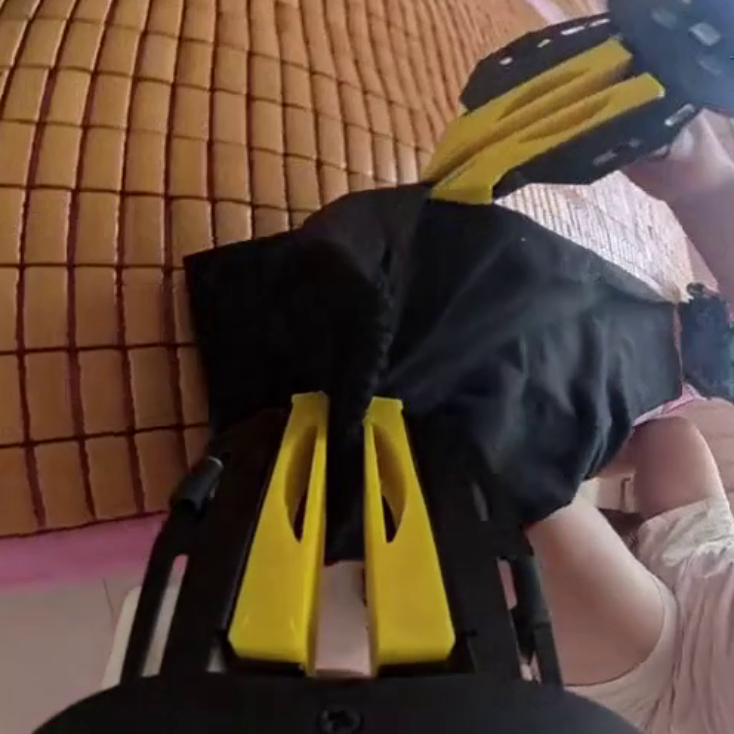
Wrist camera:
How far from the camera would you say pixel <687, 277> is?
(a) 0.707 m
(b) 1.169 m
Answer: (b) 1.169 m
the depth at pixel <201, 194>?
(a) 0.307 m
(b) 0.202 m
Answer: (b) 0.202 m
What is the distance between pixel <201, 194> and pixel <93, 286>, measured point to point?
(a) 0.053 m
(b) 0.076 m
(c) 0.037 m
Answer: (b) 0.076 m
Estimate the distance that separates pixel <79, 344> and pixel <12, 539>.
(a) 0.049 m
(b) 0.091 m
(c) 0.027 m
Answer: (b) 0.091 m
Is pixel <56, 563> at less than 0.06 m from the camera?
(a) No
(b) Yes
Answer: (a) No
how far away is pixel <687, 277> from pixel <56, 563>
(a) 0.944 m
(b) 2.913 m
(c) 5.115 m
(d) 1.659 m
Answer: (d) 1.659 m
In this picture, how far from the camera is pixel <79, 344>?
(a) 0.099 m
(b) 0.157 m
Answer: (b) 0.157 m
Of the two, pixel <12, 539> and pixel <391, 105>, which one is farther back?
(a) pixel <391, 105>
(b) pixel <12, 539>
Answer: (a) pixel <391, 105>
